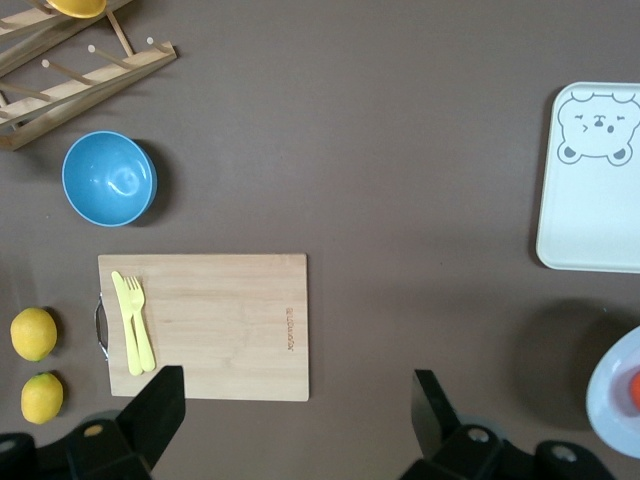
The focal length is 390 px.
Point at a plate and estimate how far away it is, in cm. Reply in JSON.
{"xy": [590, 210], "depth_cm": 56.4}
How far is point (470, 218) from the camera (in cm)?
58.0
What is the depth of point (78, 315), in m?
0.635
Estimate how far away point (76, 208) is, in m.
0.555
